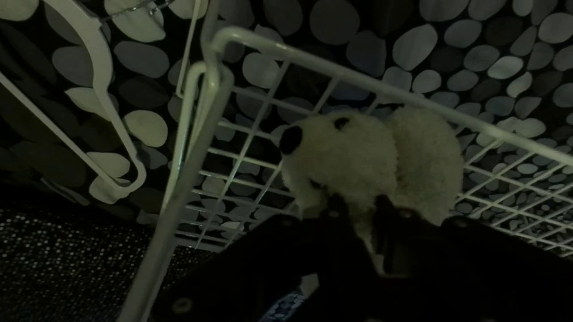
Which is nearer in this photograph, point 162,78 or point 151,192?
point 162,78

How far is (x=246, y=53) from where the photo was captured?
34.5 cm

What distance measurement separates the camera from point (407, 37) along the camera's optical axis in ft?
0.989

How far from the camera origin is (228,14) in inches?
12.33

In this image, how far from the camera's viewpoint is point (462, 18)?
28.7 cm

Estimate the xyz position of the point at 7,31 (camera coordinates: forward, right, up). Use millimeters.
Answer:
(323, -277, 129)

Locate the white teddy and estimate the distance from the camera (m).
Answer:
[340, 156], 0.155 m

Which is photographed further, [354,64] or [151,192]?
[151,192]

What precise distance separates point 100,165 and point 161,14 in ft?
0.860

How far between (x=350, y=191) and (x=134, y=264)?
22.56 inches

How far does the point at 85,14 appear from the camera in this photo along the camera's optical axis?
1.013ft

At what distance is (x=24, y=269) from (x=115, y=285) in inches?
5.54

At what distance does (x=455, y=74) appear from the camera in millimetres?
330

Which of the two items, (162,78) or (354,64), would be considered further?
(162,78)

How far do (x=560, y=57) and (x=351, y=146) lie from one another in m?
0.301

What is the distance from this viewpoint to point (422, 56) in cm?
31.5

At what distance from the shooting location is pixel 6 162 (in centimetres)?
45.8

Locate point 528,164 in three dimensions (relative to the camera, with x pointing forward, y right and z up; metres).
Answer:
(0.432, 0.314, -0.003)
